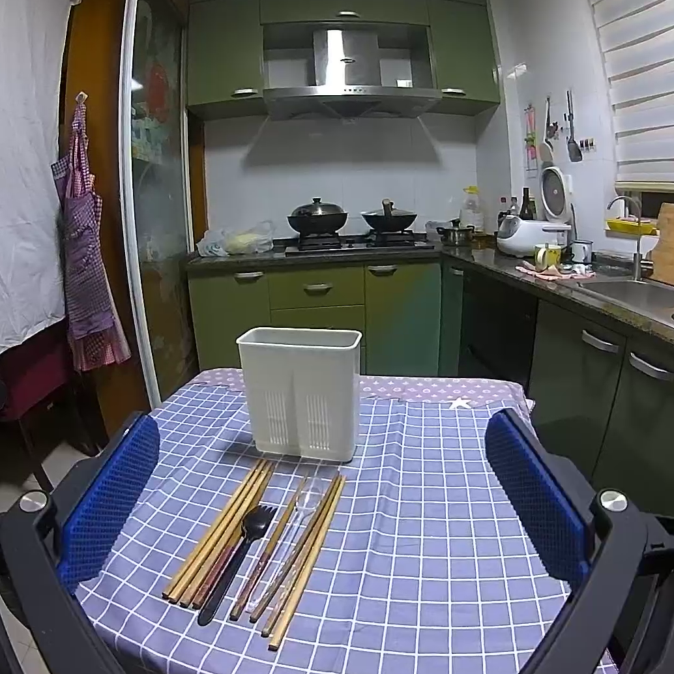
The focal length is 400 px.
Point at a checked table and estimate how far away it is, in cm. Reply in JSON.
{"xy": [425, 528], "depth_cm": 35.7}
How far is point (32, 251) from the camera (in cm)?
112.5
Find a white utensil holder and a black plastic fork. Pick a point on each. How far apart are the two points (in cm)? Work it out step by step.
White utensil holder: pixel (299, 394), depth ≈ 47.4 cm
Black plastic fork: pixel (257, 523), depth ≈ 37.7 cm
Gap in the image plane ≈ 13.1 cm
Depth gap = 47.4 - 37.7 = 9.7 cm
Straight-line distance = √(gap in the image plane² + depth gap²) = √(13.1² + 9.7²) = 16.3 cm
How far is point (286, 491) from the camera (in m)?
0.435
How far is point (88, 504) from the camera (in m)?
0.072
